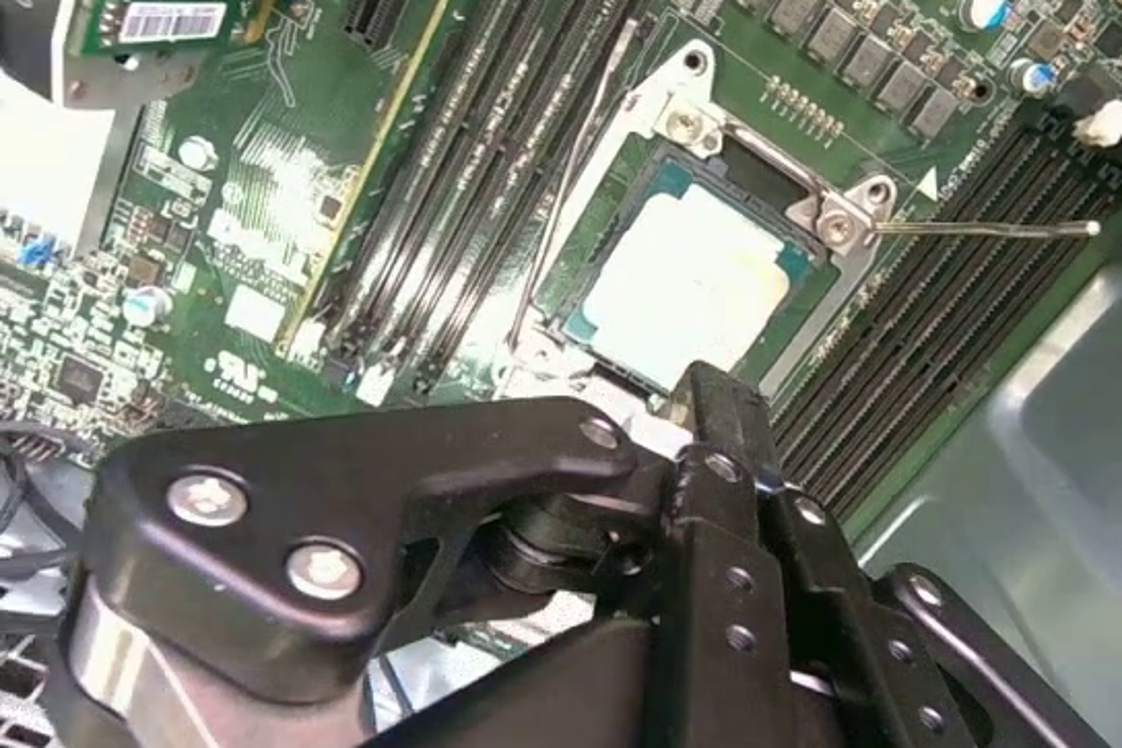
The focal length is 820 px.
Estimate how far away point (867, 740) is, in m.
0.083
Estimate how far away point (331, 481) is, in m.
0.079
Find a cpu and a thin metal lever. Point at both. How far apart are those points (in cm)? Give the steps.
Cpu: at (691, 281), depth ≈ 21.2 cm
Thin metal lever: at (991, 231), depth ≈ 20.8 cm
Gap across the image ≈ 7.7 cm
Depth gap = 21.2 − 20.8 = 0.4 cm
Total distance = √(gap across the image² + depth gap²) = √(7.7² + 0.4²) = 7.7 cm
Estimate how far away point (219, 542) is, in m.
0.065
